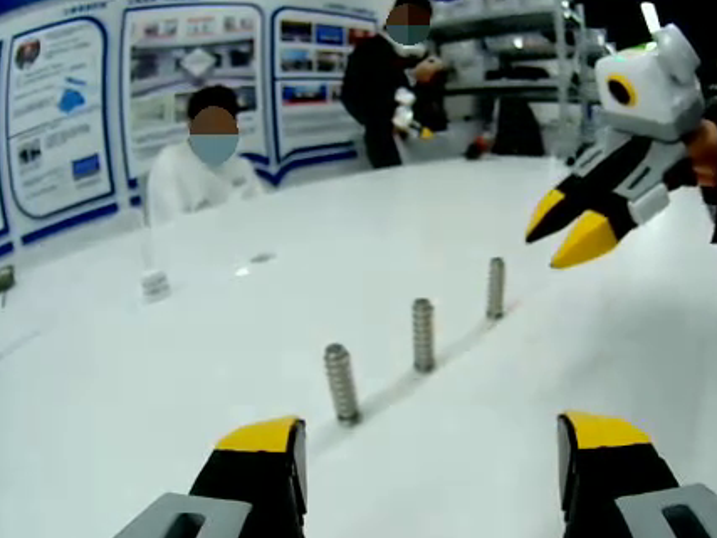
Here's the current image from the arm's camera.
depth of the surface at column 338, row 182: 45.3 inches.
depth to the surface at column 371, row 247: 20.7 inches.
the surface at column 190, row 327 z distance from camera: 14.0 inches.
the surface at column 190, row 327 distance from the surface at column 192, row 2: 87.9 inches.
the surface at column 266, row 444 camera range: 3.6 inches.
the surface at column 192, row 2 depth: 61.3 inches.
the surface at column 345, row 532 depth: 5.7 inches.
